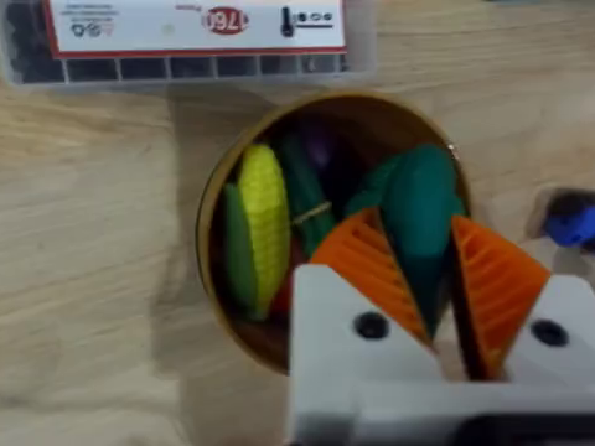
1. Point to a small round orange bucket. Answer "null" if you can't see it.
(217, 223)
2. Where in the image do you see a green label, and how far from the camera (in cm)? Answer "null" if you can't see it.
null
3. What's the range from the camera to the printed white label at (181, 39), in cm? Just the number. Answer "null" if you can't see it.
23.3
